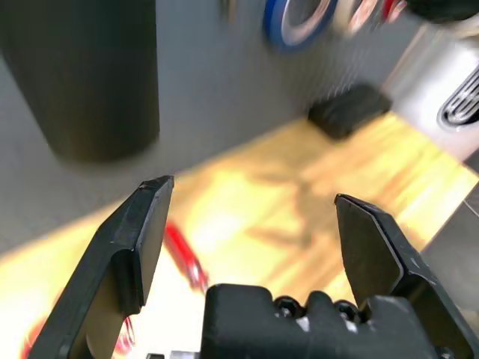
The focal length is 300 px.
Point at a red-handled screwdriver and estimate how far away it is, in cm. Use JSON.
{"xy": [185, 258], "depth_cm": 34.9}
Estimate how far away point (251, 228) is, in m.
0.384
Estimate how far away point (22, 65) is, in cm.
11.7
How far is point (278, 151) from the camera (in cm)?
47.7
